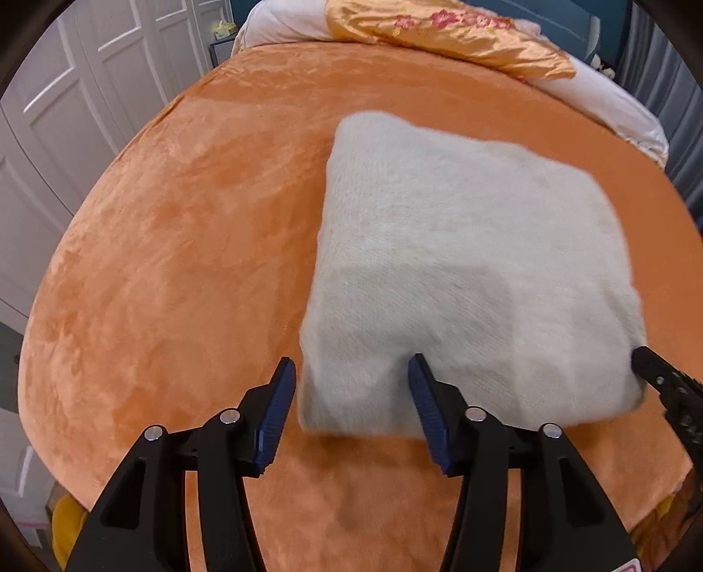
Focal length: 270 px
> Depth reading at pixel (527,405)? Tell me briefly.
About 4.2 in.
> Which object lies further away from the lens, pixel (454,237) or pixel (226,155)? Tell me briefly.
Pixel (226,155) is the farther one.
> Is pixel (349,308) less than 2 in away from where the picture was taken?
Nope
